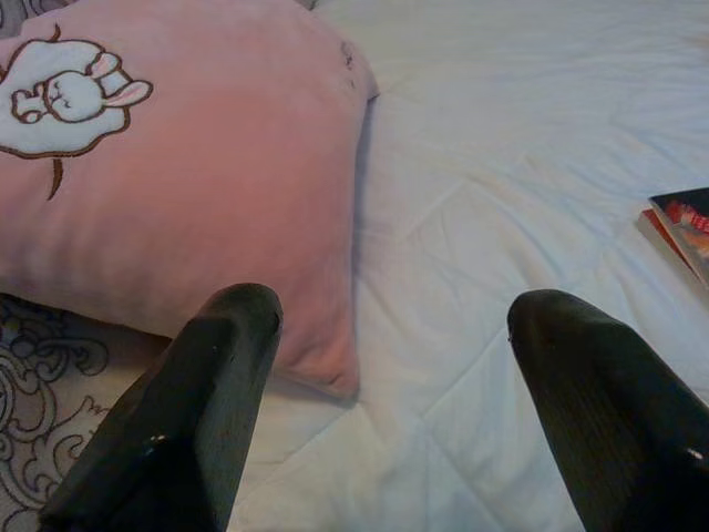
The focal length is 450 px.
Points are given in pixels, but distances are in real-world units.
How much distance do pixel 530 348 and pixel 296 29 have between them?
1.130 feet

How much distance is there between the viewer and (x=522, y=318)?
9.9 centimetres

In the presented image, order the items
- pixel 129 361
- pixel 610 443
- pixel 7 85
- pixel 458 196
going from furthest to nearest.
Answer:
1. pixel 458 196
2. pixel 129 361
3. pixel 7 85
4. pixel 610 443

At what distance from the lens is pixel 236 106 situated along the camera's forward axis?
0.260 metres

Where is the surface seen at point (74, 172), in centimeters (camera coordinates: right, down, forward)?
(-13.1, -4.4, 20.7)

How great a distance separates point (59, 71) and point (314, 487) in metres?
0.255

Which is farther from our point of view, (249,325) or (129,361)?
(129,361)

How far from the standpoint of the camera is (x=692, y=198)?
0.996 ft

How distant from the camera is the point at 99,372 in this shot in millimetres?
270

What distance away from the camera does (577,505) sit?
76mm

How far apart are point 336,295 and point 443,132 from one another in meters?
0.271

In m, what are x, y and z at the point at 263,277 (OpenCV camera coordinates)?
(-0.049, 0.005, 0.229)

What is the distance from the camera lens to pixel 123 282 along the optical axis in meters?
0.213

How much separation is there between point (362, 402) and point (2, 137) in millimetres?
223

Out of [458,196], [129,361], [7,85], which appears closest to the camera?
[7,85]

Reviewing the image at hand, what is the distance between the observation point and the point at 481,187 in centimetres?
38.2

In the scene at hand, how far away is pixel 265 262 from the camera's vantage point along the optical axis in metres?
0.229

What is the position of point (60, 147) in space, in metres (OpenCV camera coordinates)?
(-0.140, -0.056, 0.210)

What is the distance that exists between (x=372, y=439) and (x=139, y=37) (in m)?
0.269

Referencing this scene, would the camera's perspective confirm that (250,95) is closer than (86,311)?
No

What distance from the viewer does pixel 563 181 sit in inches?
14.48

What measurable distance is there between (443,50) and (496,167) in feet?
0.944

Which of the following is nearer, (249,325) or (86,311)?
(249,325)
